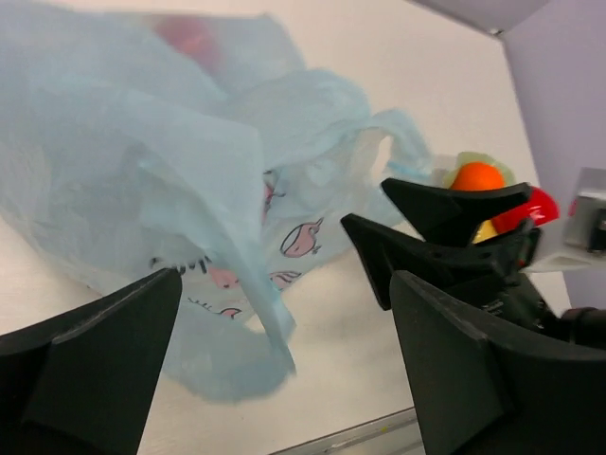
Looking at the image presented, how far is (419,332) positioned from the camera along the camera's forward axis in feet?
0.38

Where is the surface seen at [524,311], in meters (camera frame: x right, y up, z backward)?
(0.158, -0.055, -0.257)

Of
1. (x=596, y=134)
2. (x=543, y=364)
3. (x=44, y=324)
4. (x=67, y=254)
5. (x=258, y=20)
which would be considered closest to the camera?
(x=543, y=364)

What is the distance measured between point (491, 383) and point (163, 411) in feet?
1.11

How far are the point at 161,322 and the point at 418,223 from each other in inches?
10.59

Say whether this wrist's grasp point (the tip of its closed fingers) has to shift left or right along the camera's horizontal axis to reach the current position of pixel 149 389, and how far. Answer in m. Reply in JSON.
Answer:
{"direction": "left", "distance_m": 0.044}

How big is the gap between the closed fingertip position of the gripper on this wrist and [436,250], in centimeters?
14.6

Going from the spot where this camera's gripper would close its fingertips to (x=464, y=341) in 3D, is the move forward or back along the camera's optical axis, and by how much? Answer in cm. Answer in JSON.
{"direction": "back", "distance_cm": 6.5}

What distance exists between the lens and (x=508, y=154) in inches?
29.49

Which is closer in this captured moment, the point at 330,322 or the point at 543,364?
the point at 543,364

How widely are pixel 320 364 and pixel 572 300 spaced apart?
2.120ft

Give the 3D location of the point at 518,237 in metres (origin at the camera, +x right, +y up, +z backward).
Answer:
(0.150, -0.003, -0.251)

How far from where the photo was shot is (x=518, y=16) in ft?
2.74

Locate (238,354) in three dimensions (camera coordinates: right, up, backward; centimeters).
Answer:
(-6.2, -12.3, -37.4)

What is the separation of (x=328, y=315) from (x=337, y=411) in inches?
4.30

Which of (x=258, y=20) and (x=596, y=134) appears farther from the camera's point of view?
(x=596, y=134)

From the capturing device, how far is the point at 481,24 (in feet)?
2.78

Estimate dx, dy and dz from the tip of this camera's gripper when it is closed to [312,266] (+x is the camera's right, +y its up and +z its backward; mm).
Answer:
(22, -24, -301)

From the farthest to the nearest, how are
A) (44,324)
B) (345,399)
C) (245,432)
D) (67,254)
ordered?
(345,399) → (245,432) → (67,254) → (44,324)

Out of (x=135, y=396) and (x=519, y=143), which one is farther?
(x=519, y=143)

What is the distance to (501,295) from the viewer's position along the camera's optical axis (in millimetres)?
240

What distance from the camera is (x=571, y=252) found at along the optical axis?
224 mm

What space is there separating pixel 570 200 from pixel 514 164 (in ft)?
0.50

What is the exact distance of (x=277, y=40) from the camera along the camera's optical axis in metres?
0.52

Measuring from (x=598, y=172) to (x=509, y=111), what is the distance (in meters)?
0.67

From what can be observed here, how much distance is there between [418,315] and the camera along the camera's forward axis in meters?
0.12

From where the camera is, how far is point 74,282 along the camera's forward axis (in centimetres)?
32.8
